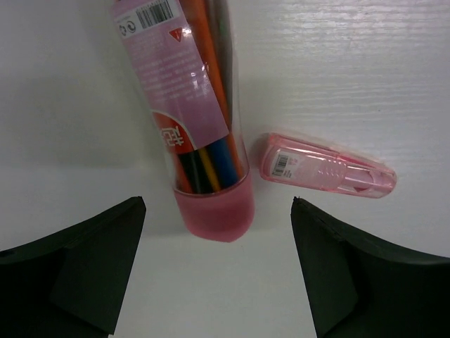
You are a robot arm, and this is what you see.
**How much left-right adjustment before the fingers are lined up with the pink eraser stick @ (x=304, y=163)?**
right 0.050 m

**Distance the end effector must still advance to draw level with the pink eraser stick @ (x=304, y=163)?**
0.020 m

